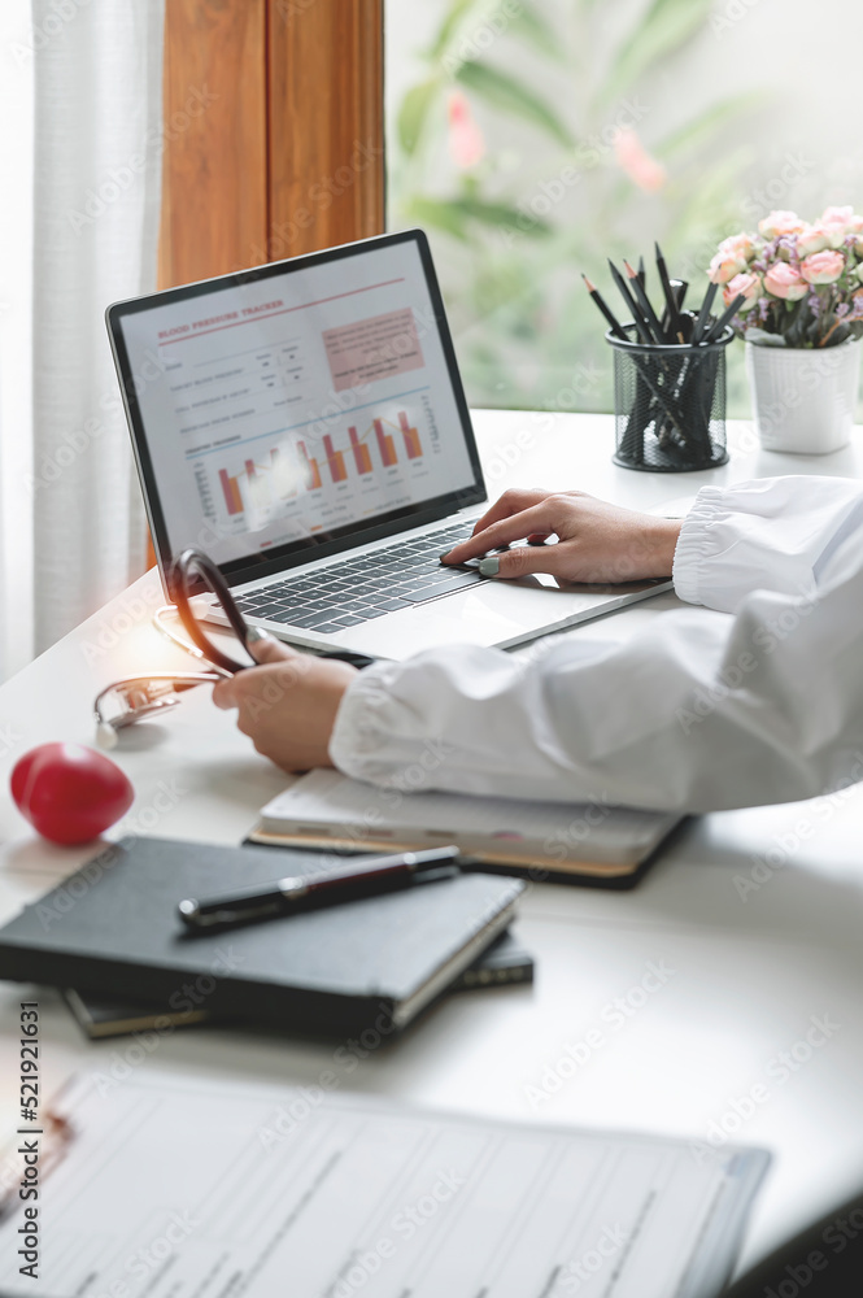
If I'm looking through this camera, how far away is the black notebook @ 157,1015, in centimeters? I'd estimate 92.1 cm.
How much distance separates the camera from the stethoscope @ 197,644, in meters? Roughly 1.148 m from the viewpoint.
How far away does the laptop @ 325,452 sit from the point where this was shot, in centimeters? I'd estimate 138.3 cm.
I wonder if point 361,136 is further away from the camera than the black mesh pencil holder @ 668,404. yes
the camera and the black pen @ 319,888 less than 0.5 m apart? no
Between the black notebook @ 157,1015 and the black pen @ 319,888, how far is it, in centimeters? ~9.3 cm
